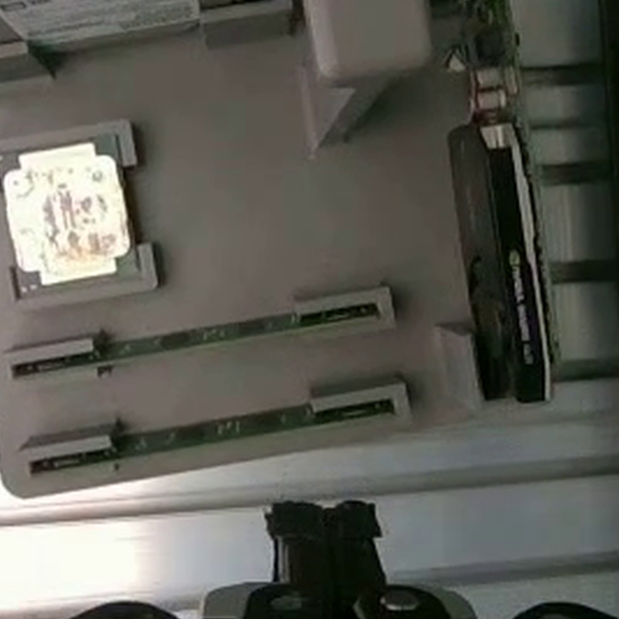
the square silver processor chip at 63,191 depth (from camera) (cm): 34.0
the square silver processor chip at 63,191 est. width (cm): 4.5
